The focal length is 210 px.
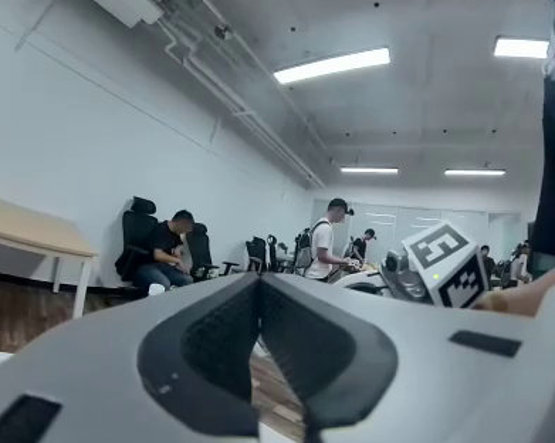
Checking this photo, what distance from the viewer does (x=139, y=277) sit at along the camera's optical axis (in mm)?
1796

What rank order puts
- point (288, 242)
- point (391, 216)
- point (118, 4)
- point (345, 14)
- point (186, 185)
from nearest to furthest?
point (118, 4)
point (345, 14)
point (186, 185)
point (391, 216)
point (288, 242)

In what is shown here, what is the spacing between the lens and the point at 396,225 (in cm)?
470.4

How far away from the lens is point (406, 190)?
469.7 cm

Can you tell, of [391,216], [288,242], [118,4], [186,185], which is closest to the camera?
[118,4]

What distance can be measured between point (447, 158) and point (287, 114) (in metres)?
3.853

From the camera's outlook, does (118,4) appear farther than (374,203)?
No

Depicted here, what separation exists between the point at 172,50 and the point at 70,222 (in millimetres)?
2187

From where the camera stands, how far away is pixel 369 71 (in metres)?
2.568

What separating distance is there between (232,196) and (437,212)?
14.201 feet

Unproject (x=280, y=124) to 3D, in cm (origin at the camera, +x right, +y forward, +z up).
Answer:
(8.5, 397.1, 192.4)

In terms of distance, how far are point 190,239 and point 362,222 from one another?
4.033 m

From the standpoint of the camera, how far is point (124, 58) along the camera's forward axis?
155.9 centimetres

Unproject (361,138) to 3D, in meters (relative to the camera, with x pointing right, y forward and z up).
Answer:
(2.007, 4.643, 1.869)

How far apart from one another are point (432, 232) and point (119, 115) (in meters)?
2.659

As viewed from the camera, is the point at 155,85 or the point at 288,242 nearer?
the point at 155,85

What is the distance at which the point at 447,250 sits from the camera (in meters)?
0.200

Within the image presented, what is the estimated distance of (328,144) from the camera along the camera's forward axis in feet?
16.963

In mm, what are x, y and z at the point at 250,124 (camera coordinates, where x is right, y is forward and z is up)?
(-408, 3082, 1509)

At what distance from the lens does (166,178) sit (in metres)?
2.449

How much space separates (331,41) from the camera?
2.151 meters

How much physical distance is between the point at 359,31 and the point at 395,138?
2.927 m

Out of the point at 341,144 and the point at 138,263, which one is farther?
the point at 341,144
